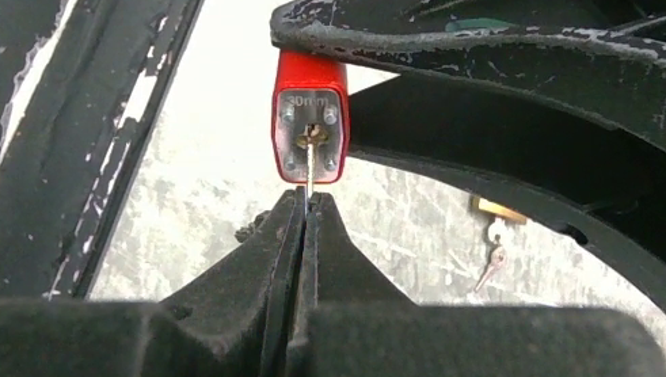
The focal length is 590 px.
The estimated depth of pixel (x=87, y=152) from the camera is 344 millimeters.
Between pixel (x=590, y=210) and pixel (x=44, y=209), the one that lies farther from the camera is pixel (x=44, y=209).
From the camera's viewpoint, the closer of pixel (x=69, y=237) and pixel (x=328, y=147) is pixel (x=328, y=147).
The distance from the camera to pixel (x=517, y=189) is 141 millimeters.
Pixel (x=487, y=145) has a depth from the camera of 148 millimeters.
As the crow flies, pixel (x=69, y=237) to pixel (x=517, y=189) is 279 millimeters.
